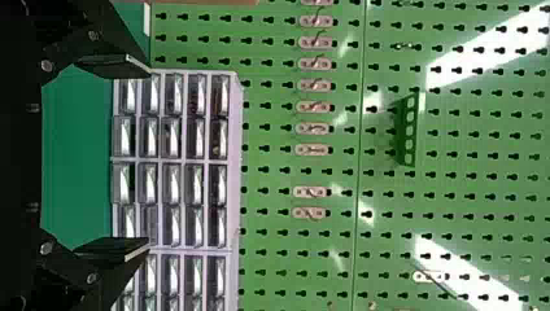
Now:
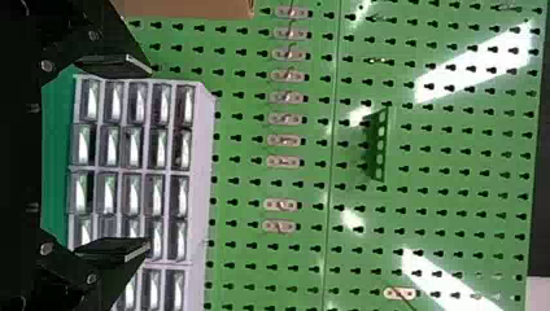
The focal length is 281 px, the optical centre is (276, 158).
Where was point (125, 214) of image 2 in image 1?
[166, 203]
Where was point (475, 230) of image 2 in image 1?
[505, 213]
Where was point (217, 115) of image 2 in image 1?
[245, 105]
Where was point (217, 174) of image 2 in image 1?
[247, 163]
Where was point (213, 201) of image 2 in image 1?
[244, 190]
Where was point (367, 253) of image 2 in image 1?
[396, 237]
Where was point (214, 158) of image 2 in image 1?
[244, 148]
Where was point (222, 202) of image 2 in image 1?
[253, 191]
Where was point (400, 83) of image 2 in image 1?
[427, 68]
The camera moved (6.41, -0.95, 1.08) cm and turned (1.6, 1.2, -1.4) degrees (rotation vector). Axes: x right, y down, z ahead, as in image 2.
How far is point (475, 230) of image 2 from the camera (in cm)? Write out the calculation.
Match in image 1: (505, 213)
Lens distortion: small
Corrected for the turn = (505, 213) rotated by (-1.6, -1.2, 1.4) degrees = (495, 226)
Shift in x = 495 - 475 = 20 px
Pixels from centre = 495 - 276 = 219 px
Depth = (focal length · move right - pixels from centre · move ahead) / shift = (281 · 6.41 - 219 · 1.08) / 20 = (1801.21 - 236.52) / 20 = 1564.69 / 20 = 78.2 cm
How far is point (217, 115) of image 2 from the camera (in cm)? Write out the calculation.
Match in image 1: (245, 105)
Lens distortion: small
Corrected for the turn = (245, 105) rotated by (-1.6, -1.2, 1.4) degrees = (240, 112)
Shift in x = 240 - 217 = 23 px
Pixels from centre = 240 - 276 = -36 px
Depth = (focal length · move right - pixels from centre · move ahead) / shift = (281 · 6.41 - (-36) · 1.08) / 23 = (1801.21 - (-38.88)) / 23 = 1840.09 / 23 = 80.0 cm
